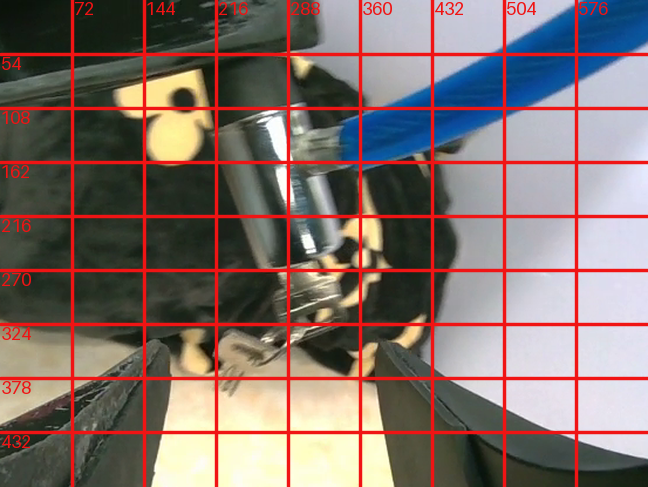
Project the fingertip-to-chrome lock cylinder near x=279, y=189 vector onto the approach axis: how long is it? about 2.0 cm
